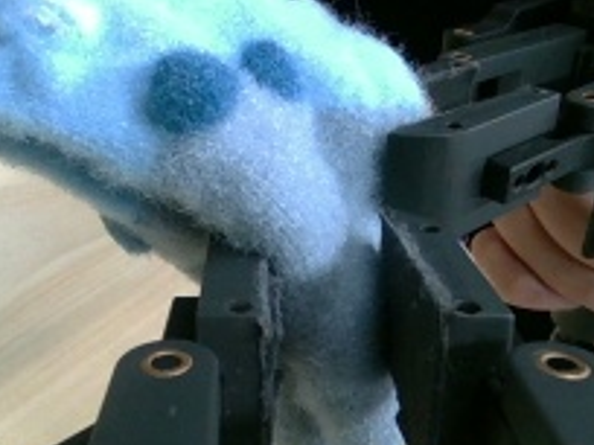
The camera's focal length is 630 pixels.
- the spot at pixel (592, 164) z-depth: 13.2 centimeters
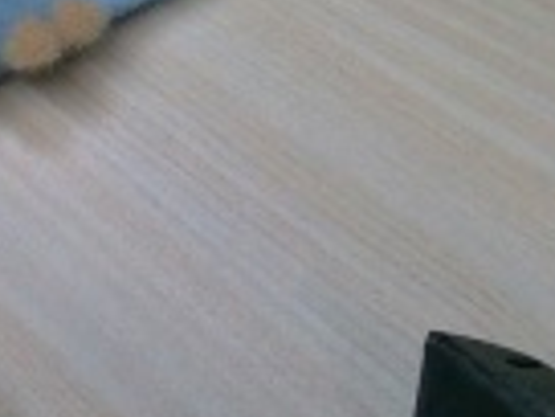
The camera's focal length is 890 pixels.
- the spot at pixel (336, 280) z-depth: 15.0 centimeters
